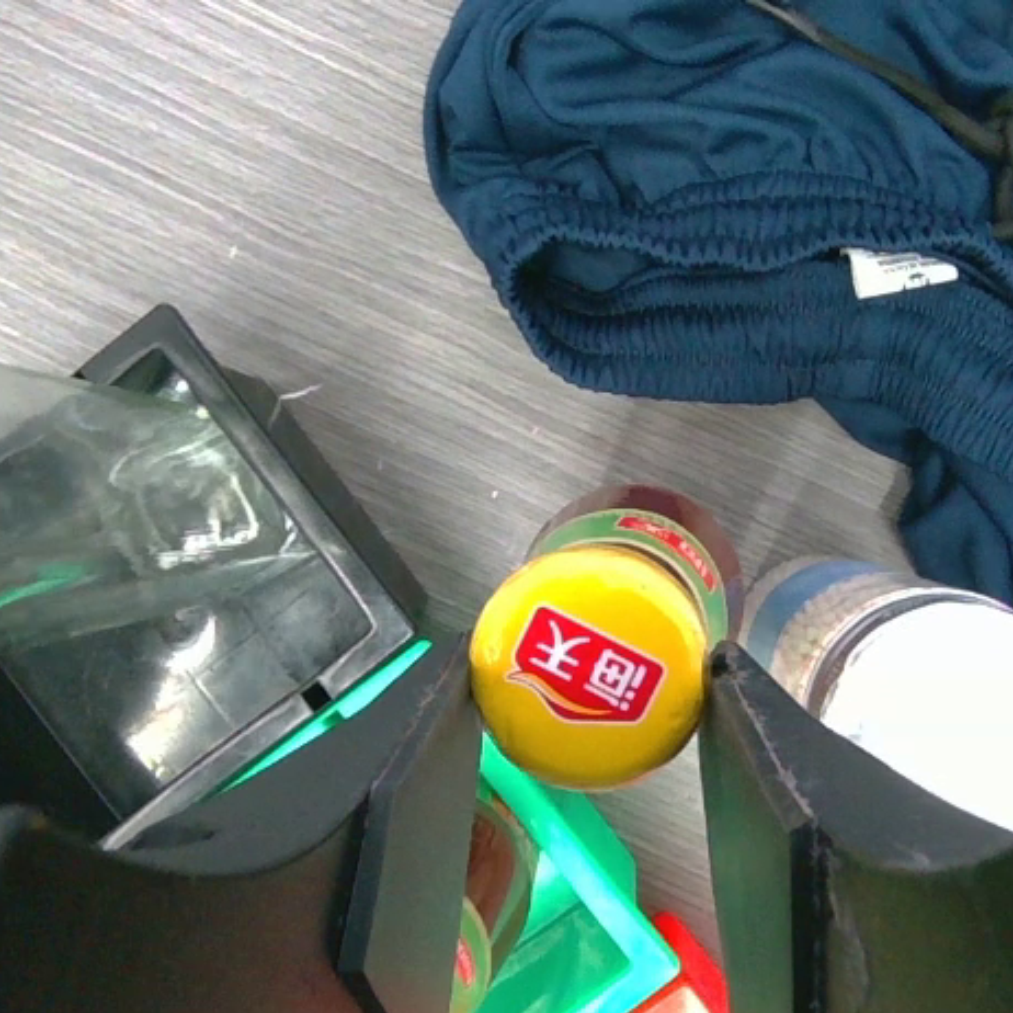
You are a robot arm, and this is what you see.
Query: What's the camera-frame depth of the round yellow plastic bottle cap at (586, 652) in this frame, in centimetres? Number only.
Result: 12.5
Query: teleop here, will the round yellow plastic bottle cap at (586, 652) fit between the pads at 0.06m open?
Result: Yes.
